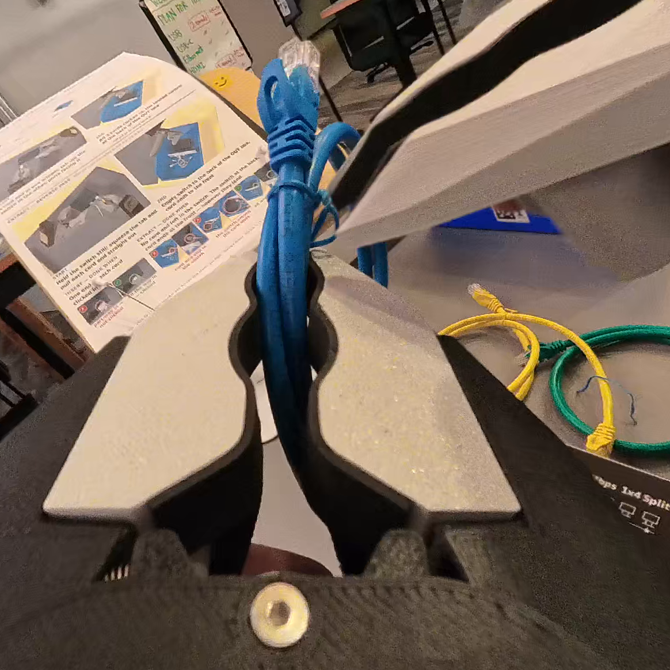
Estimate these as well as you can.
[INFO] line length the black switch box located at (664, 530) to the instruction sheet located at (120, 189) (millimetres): 517
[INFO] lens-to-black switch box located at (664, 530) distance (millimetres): 281
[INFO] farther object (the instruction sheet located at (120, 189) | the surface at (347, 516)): instruction sheet located at (120, 189)
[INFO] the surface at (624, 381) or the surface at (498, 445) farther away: surface at (624, 381)
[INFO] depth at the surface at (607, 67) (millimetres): 77
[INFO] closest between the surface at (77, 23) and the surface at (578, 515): surface at (578, 515)
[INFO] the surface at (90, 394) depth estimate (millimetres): 77
